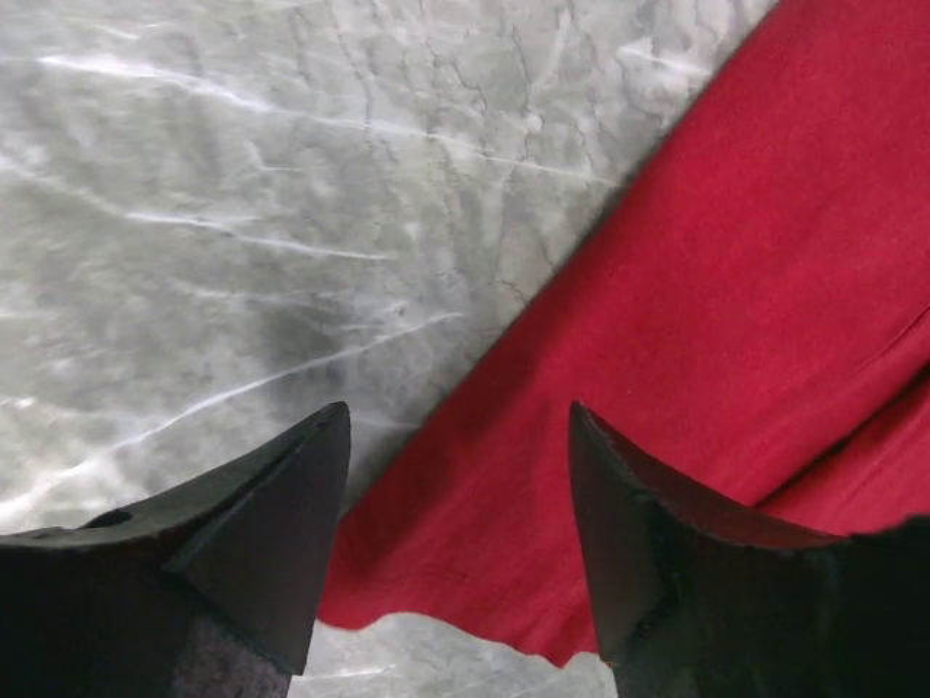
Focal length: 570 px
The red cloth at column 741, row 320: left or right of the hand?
Right for the red cloth at column 741, row 320.
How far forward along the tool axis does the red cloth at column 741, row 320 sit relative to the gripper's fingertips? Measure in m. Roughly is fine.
Around 0.04 m to go.
